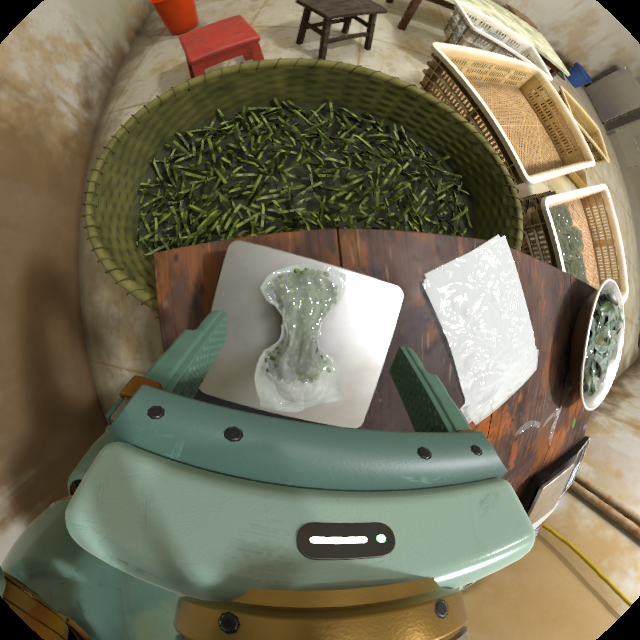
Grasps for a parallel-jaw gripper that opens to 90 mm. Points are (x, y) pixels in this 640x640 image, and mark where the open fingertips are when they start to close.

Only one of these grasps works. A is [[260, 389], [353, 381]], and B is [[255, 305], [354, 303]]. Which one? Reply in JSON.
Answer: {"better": "B", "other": "slips"}

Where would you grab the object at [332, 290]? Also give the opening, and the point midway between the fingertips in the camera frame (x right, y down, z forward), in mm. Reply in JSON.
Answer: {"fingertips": [[257, 345], [345, 298]], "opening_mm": 86, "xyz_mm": [-16, 2, 215]}

